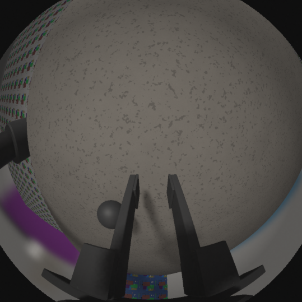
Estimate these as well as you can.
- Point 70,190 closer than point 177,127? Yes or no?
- No.
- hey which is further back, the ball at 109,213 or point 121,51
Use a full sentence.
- Ranking the ball at 109,213 and point 121,51 by depth, the farther comes out as the ball at 109,213.
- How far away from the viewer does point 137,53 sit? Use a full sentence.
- Along the camera's viewing axis, point 137,53 is 7.3 centimetres out.
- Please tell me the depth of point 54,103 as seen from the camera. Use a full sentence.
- Measured from the camera, point 54,103 is 8.7 centimetres away.
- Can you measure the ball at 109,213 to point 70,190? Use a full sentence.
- Taking depth into account, the ball at 109,213 and point 70,190 are 8.7 centimetres apart.
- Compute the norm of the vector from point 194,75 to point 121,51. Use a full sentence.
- Going straight from point 194,75 to point 121,51 covers 7.3 centimetres.
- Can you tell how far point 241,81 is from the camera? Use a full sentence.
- The z-distance from the camera to point 241,81 is 7.6 centimetres.
